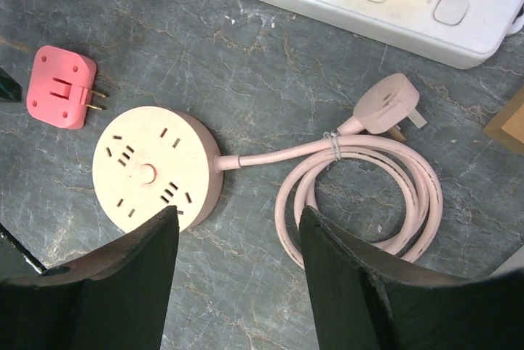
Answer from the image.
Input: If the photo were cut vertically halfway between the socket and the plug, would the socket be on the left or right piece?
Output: right
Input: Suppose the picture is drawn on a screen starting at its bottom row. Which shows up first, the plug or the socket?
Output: the socket
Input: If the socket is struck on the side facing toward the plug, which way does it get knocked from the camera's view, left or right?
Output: right
